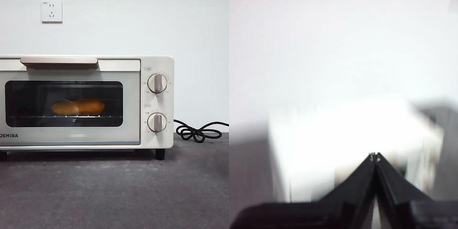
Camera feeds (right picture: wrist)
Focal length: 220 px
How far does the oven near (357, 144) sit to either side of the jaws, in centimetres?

That's 3.5 cm to the left.

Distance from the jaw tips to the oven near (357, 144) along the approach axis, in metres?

It's 0.279 m.

